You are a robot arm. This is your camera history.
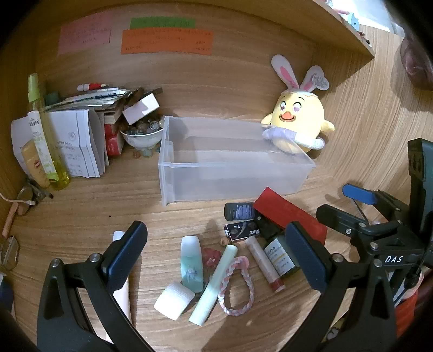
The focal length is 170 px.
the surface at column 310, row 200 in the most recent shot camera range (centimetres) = 29.6
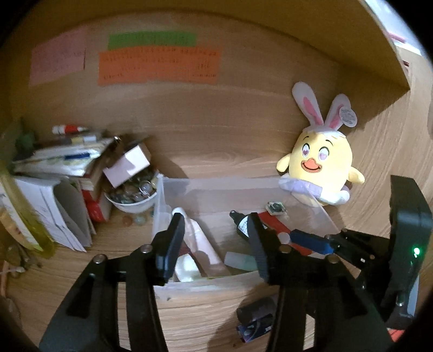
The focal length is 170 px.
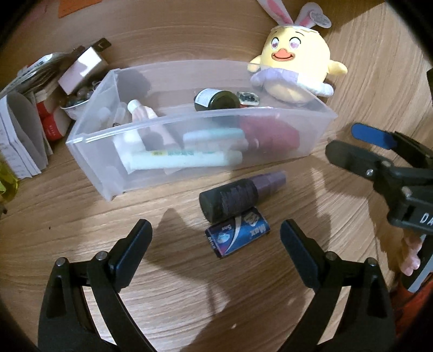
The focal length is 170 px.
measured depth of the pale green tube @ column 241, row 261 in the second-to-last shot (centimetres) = 20.8
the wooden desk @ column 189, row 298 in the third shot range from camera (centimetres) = 9.6
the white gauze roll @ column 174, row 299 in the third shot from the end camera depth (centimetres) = 11.3
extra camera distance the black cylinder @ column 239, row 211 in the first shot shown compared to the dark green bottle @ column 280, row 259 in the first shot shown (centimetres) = 5.7
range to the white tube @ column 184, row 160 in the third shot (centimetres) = 13.6
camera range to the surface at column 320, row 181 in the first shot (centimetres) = 35.5
